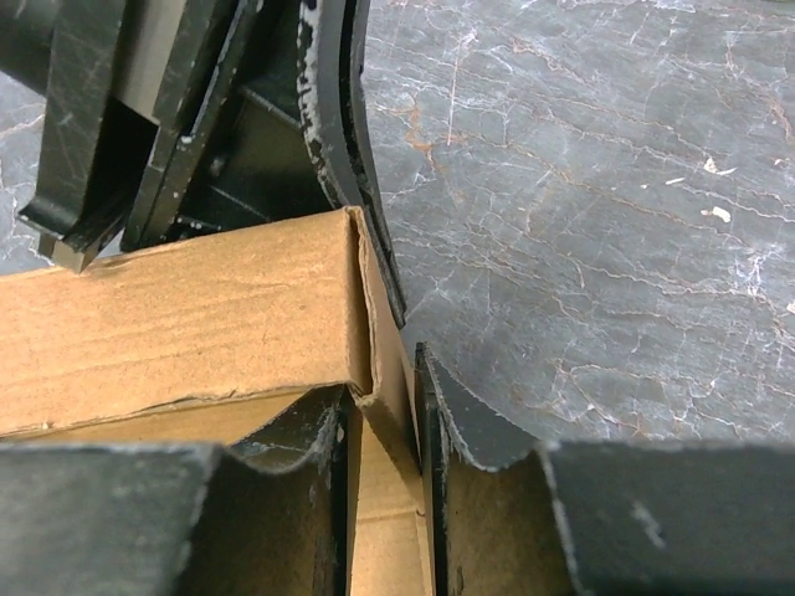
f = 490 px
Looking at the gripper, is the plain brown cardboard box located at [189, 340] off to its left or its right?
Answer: Left!
